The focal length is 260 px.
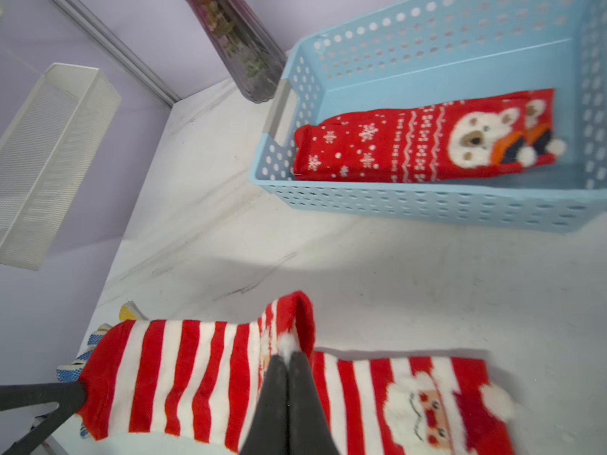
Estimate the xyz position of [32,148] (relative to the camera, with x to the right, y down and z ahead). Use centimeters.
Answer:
(-48.0, -13.0, 41.2)

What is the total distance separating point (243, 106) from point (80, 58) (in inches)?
14.45

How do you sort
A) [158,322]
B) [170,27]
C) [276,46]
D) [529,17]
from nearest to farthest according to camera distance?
[158,322]
[529,17]
[276,46]
[170,27]

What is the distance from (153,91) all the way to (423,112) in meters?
0.660

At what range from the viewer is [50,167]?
0.353 metres

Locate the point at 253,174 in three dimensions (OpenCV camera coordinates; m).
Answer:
(-0.059, -0.056, 0.287)

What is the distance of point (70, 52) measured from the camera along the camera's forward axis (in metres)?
0.487

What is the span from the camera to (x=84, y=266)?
501mm

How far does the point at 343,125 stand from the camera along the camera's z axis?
1.113 feet

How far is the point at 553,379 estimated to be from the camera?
0.640 feet

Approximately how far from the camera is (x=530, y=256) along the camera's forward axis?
0.225 m

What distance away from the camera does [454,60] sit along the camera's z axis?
12.39 inches

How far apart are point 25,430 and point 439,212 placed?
35.8 centimetres

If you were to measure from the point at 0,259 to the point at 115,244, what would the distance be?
0.804 feet

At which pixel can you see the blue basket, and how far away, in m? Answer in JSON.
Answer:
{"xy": [438, 205], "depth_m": 0.225}

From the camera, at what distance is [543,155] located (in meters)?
0.230

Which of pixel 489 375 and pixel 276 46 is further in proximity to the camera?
pixel 276 46

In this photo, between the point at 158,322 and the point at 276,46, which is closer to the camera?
the point at 158,322

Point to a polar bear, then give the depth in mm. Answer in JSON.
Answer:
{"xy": [478, 139], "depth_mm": 256}
